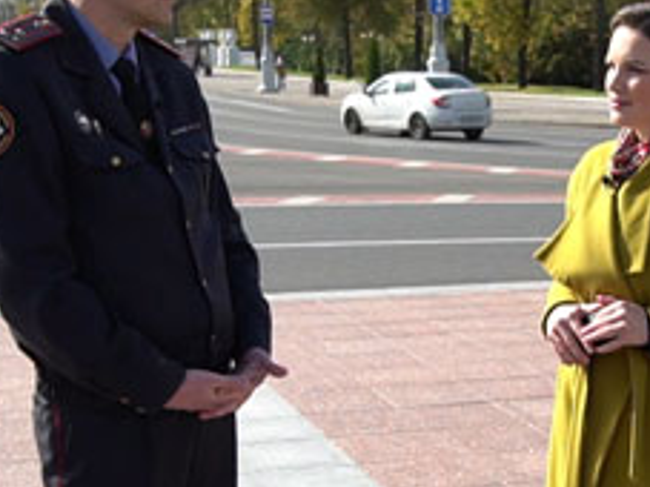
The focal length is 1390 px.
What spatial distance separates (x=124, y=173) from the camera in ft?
8.63

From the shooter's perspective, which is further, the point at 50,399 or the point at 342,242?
the point at 342,242

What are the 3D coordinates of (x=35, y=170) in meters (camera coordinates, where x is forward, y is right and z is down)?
(2.52, -0.50, -0.12)

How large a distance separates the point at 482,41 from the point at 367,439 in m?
69.1

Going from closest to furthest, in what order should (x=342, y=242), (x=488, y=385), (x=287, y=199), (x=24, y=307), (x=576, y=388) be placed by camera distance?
(x=24, y=307) < (x=576, y=388) < (x=488, y=385) < (x=342, y=242) < (x=287, y=199)

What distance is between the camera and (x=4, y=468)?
6026 millimetres

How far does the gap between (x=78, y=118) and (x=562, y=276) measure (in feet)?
3.81

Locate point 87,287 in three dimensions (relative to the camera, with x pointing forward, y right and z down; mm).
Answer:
(2517, -413, 81)

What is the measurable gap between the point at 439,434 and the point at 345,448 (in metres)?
0.48

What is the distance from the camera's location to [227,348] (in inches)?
111

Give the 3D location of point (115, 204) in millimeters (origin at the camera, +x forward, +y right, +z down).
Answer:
(2608, -374, -67)

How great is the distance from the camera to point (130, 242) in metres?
2.63

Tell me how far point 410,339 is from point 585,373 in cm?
570

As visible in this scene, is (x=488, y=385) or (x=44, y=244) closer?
(x=44, y=244)

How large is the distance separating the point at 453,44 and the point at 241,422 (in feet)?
241

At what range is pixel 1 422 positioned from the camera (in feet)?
22.2

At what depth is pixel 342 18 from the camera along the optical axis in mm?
68892

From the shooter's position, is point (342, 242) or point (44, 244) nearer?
point (44, 244)

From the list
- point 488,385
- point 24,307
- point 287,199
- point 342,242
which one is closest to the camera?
point 24,307

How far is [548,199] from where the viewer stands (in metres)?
18.1

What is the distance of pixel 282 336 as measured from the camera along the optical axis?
352 inches

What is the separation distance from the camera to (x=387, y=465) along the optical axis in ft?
19.7

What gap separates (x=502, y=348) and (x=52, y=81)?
6101 mm
